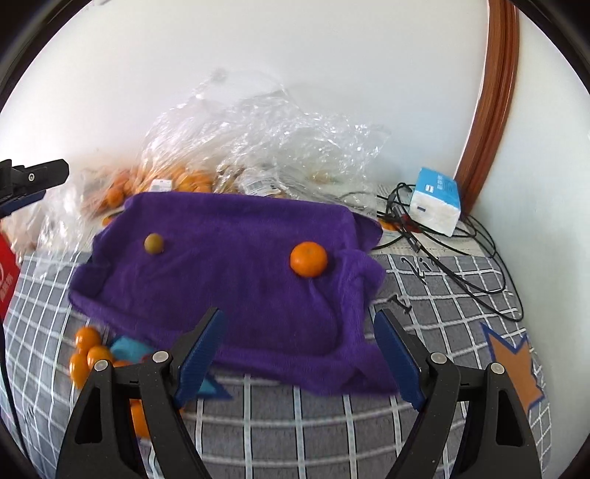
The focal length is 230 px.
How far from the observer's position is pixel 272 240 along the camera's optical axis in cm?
28.4

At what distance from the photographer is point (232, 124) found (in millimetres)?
327

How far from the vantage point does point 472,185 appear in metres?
0.402

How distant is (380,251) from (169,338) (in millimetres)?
266

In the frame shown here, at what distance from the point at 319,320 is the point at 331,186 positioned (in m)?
0.234

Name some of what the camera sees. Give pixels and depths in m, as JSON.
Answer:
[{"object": "checked tablecloth", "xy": [423, 294], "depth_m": 0.241}, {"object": "mandarin", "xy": [308, 258], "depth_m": 0.234}]

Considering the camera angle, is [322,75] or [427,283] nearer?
[427,283]

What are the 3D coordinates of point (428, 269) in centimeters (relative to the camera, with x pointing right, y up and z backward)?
(17.5, -2.6, -27.3)

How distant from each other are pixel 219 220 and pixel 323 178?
0.593 feet

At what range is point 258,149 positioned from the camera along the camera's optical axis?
338mm

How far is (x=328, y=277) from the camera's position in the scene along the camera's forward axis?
24.9 centimetres

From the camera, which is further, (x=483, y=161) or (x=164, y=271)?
(x=483, y=161)

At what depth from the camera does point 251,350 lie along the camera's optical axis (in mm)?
158

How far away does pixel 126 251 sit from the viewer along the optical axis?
249 millimetres

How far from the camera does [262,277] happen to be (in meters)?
0.244

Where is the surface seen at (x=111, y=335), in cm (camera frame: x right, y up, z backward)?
(-20.6, -9.3, -17.3)

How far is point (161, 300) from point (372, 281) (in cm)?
22.1

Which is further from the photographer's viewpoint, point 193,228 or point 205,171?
point 205,171
